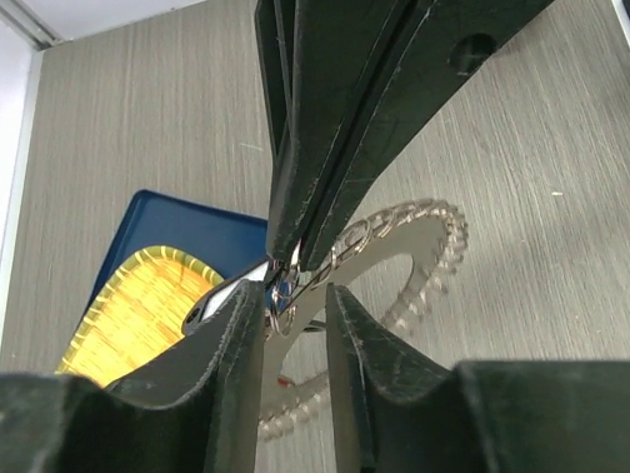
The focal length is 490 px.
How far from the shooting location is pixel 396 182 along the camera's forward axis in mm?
488

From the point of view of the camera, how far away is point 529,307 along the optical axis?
42.0cm

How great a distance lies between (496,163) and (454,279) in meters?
0.12

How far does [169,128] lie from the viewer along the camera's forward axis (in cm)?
58.7

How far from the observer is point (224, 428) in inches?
2.67

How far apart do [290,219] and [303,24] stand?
2.12 inches

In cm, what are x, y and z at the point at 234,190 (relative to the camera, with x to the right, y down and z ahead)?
(-8.8, -5.0, 53.4)

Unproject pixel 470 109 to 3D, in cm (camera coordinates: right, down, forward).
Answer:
(15.6, -12.7, 49.3)

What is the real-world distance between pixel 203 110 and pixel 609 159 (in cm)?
43.0

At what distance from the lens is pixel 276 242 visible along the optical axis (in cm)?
13.9

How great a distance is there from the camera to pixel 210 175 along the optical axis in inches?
21.62

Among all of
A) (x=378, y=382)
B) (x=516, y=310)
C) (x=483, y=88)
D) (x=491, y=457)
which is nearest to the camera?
(x=491, y=457)

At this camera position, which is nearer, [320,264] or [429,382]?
[429,382]

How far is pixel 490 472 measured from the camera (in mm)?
31

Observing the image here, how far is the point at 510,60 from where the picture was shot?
0.50 meters

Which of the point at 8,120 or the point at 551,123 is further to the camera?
the point at 8,120

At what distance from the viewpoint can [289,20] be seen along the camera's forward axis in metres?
0.12

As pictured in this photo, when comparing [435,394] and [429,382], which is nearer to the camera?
[435,394]

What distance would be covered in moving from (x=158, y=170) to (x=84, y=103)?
0.17 metres

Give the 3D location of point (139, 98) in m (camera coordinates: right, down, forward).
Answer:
(-0.224, -0.176, 0.617)

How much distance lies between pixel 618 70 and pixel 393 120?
469 mm

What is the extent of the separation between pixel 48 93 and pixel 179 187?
0.28m

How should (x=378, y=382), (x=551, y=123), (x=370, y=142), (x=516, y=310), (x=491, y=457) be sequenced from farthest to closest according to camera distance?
(x=551, y=123)
(x=516, y=310)
(x=370, y=142)
(x=378, y=382)
(x=491, y=457)
